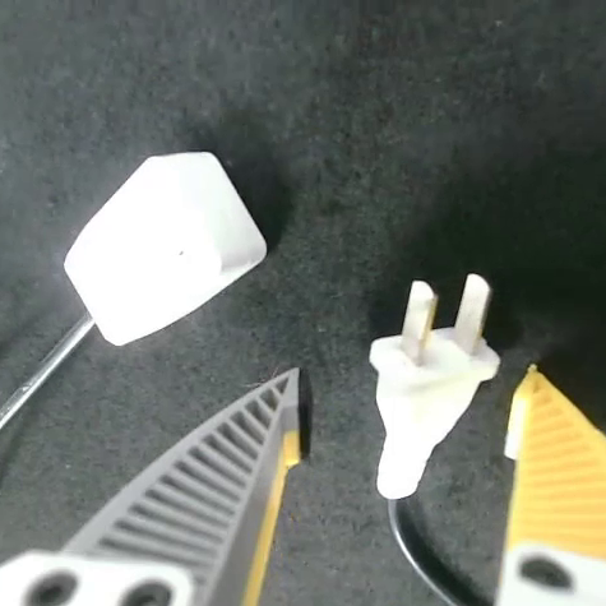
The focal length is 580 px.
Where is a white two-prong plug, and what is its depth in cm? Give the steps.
Position in the image: (430, 369)
Edges: (371, 345), (465, 408)
Apparent size = sqrt((465 - 371)**2 + (408 - 345)**2) = 113 px
Real size ~ 2.5 cm
Depth = focal length * real size / apparent size = 580 * 2.5 / 113 = 12.8 cm
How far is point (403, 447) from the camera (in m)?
0.128
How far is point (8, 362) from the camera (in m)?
0.205
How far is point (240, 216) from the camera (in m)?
0.145
